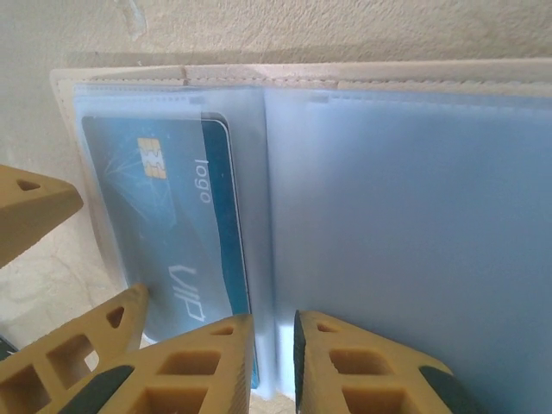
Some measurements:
[request] The credit card located at 185,224 is fixed in place; which horizontal direction should the card holder located at 345,72 be shifted to reach it?
[reply] Left.
[request] gripper needs to back off from the credit card located at 185,224 — up or down in the frame?
[reply] Down.
[request] If the gripper were moved 3.4 centimeters forward, would its fingertips stop short of the credit card located at 185,224? (Y/N)
[reply] N.
